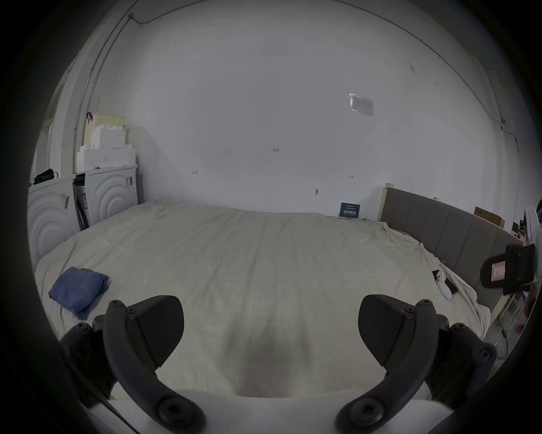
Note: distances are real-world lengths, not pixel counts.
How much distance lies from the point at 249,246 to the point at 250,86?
45.83 inches

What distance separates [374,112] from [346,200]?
0.81 m

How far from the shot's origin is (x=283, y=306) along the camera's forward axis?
0.36 m

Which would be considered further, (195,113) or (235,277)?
(195,113)

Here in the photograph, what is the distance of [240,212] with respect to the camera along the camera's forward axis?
42.19 inches

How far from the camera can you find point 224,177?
1.18 meters

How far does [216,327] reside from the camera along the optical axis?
10.89 inches

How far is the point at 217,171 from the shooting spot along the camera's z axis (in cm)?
116.3

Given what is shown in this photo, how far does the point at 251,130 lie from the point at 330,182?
0.72 m

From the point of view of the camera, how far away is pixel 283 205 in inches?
48.16

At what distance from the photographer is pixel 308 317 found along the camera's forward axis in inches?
13.02

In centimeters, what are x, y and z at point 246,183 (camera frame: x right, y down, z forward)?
(-19.4, -25.7, 118.4)

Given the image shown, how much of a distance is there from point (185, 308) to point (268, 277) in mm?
252

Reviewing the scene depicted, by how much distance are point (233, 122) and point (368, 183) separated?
1.17 metres

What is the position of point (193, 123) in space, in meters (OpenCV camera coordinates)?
(-0.625, -0.753, 1.046)

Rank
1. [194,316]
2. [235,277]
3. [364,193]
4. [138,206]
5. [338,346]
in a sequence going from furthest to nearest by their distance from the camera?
1. [364,193]
2. [138,206]
3. [235,277]
4. [194,316]
5. [338,346]

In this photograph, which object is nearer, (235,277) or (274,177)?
(235,277)

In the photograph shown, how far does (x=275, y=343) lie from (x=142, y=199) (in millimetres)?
1661

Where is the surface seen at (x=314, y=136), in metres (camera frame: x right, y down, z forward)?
(0.317, -0.598, 1.062)

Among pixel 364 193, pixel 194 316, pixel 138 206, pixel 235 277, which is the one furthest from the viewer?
pixel 364 193

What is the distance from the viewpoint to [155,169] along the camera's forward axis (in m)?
1.16

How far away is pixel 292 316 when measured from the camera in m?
0.33

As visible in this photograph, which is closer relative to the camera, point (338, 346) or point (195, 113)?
point (338, 346)
